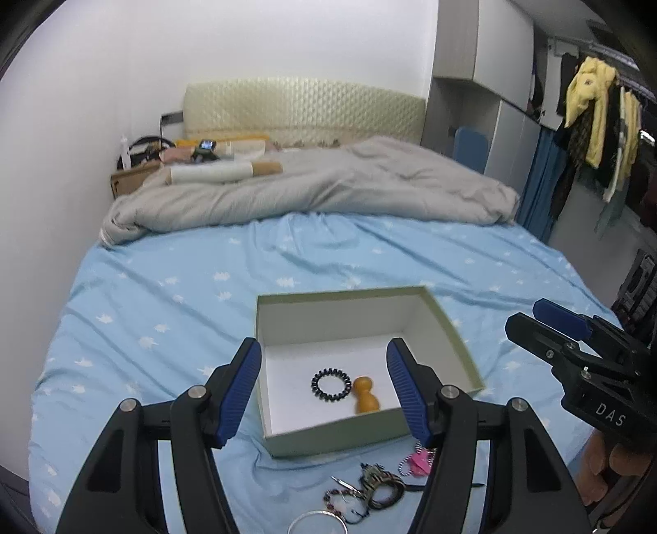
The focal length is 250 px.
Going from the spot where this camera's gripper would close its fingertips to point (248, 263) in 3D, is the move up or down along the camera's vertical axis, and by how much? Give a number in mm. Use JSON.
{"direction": "up", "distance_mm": 62}

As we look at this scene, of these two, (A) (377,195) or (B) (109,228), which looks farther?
(A) (377,195)

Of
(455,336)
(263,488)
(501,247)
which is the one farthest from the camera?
(501,247)

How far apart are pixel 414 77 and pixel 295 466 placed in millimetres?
2294

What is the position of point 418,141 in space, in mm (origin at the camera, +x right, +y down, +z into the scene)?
(763, -1065, 1713)

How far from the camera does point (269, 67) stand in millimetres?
1246

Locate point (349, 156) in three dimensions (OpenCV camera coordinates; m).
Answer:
(0.128, -0.576, 1.128)

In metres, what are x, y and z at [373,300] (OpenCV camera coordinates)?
(0.072, 0.035, 0.352)

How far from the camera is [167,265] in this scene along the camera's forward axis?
19.47 inches

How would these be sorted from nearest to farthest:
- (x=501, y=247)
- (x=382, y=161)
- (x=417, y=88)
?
(x=501, y=247)
(x=382, y=161)
(x=417, y=88)

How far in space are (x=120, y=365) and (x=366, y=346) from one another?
0.410 meters

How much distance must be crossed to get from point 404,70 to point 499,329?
6.465 feet

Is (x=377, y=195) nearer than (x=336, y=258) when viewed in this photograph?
No

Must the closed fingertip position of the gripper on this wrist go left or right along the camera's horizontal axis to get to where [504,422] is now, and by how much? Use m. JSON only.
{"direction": "right", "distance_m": 0.062}

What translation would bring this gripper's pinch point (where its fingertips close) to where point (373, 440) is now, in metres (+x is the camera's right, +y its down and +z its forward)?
(0.060, 0.162, 0.120)

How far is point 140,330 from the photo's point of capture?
35.5 cm

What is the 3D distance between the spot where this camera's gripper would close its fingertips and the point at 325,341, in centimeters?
26.9

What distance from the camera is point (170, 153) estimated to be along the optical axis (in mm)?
1110

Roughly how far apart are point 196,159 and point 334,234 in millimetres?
906

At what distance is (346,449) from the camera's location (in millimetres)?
253

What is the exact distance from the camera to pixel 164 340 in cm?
34.9

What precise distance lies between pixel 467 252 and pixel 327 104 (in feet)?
4.590

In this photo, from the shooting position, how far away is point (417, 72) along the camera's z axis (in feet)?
4.661

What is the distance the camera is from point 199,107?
124.0 cm

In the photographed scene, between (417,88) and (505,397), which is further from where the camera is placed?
(417,88)

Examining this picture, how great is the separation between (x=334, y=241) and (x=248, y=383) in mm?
538

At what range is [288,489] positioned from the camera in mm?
209
